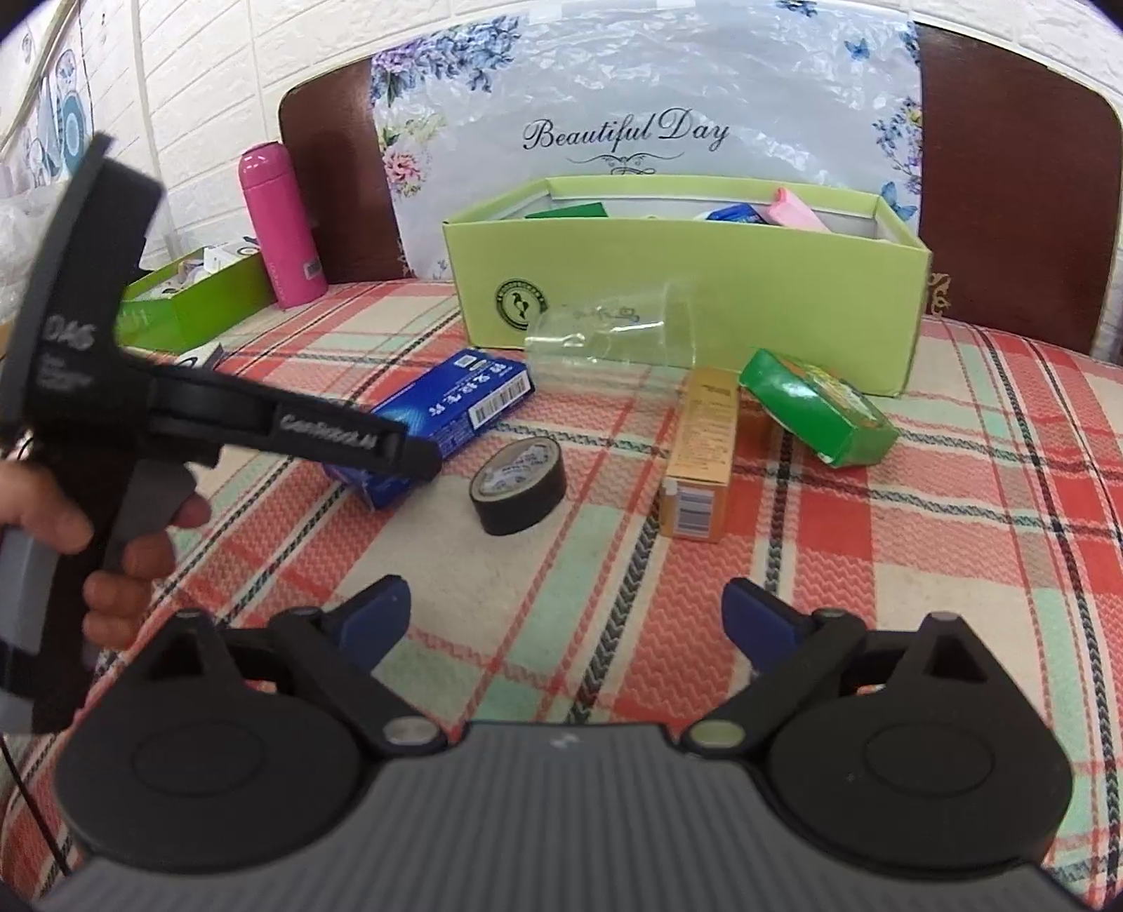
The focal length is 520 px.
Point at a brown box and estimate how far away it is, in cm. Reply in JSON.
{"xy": [695, 483], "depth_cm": 17.9}
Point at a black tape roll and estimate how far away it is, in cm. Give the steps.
Pixel: (516, 489)
Edges: (473, 504), (563, 468)
Size in pixels = √((563 − 473)² + (504 − 468)²) = 97 px
Real size ≈ 4.0 cm
Distance from the camera = focal length × real size / size in pixels = 520 × 4.0 / 97 = 21.4 cm
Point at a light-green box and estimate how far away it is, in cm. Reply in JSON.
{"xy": [836, 302], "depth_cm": 23.1}
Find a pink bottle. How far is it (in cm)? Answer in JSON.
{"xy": [267, 175], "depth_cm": 43.3}
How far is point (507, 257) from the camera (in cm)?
29.2
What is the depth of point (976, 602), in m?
0.149
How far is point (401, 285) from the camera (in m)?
0.495
